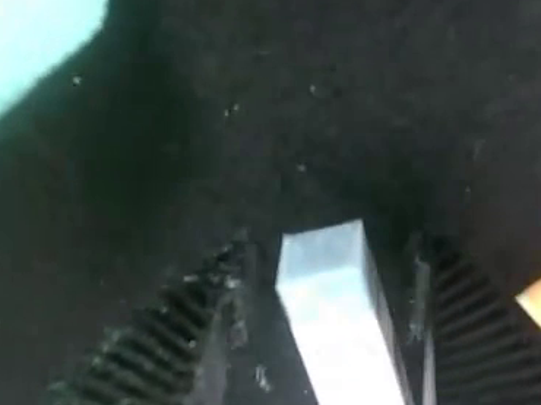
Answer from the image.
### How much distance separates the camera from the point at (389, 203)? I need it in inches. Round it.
Depth: 5in.

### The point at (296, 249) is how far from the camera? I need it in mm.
About 121mm from the camera.

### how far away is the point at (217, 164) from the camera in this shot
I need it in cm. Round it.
It's about 12cm away.

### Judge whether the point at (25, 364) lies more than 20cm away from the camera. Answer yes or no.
no

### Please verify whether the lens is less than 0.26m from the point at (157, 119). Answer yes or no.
yes

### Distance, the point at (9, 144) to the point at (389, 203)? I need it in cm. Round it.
About 7cm apart.

